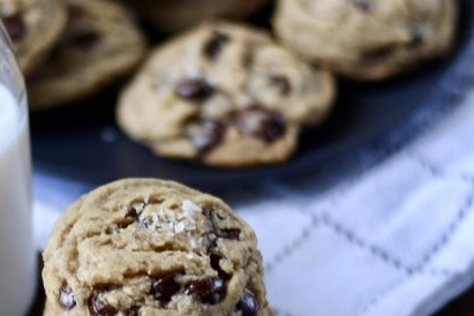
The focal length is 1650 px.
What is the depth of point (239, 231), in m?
0.439
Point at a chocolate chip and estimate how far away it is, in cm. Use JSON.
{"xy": [261, 123], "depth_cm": 57.3}
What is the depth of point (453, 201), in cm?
56.2
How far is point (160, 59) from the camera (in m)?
0.610
